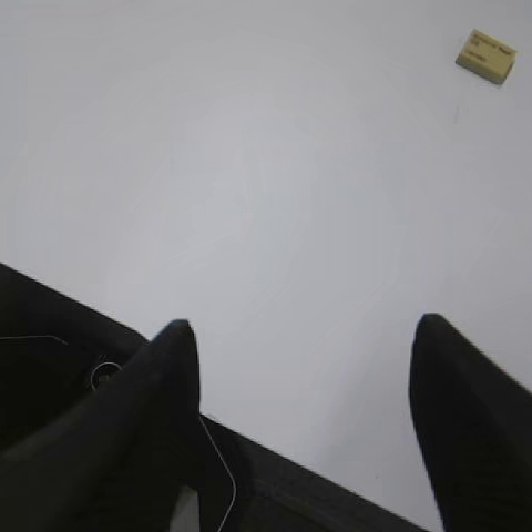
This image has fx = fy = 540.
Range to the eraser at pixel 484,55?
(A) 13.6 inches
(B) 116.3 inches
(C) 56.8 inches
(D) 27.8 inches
(A)

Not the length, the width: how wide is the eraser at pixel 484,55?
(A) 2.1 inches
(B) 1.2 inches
(B)

